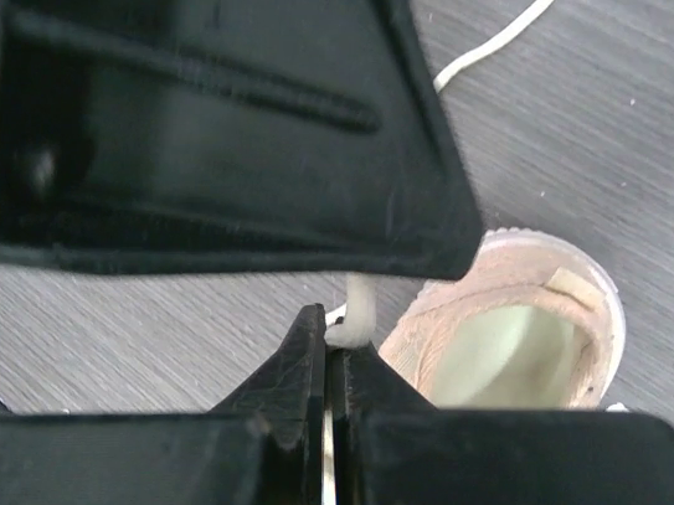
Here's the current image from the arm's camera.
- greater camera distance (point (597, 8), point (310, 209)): Point (597, 8).
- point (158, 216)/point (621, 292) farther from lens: Point (621, 292).
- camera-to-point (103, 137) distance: 2.4 inches.
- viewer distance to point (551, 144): 9.2 inches.
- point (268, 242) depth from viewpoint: 3.0 inches.
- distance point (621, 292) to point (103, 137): 8.7 inches.
